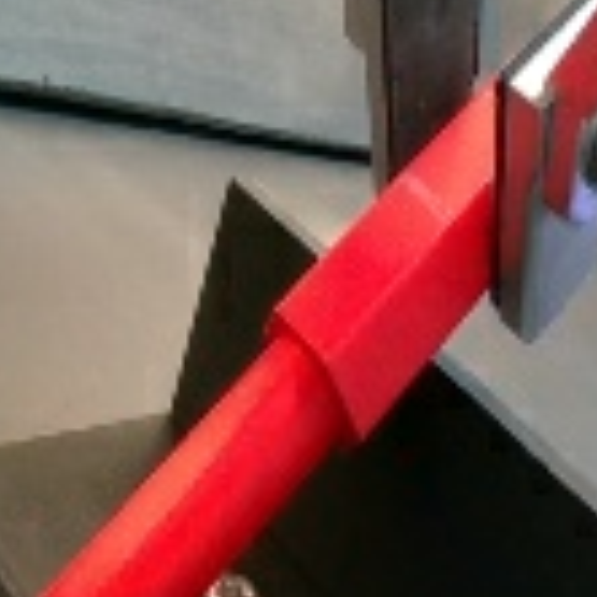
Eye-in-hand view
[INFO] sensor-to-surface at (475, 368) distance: 11.7 inches.
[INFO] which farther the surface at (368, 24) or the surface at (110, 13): The surface at (110, 13).
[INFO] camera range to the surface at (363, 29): 5.5 inches.
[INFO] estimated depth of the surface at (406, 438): 5.7 inches.
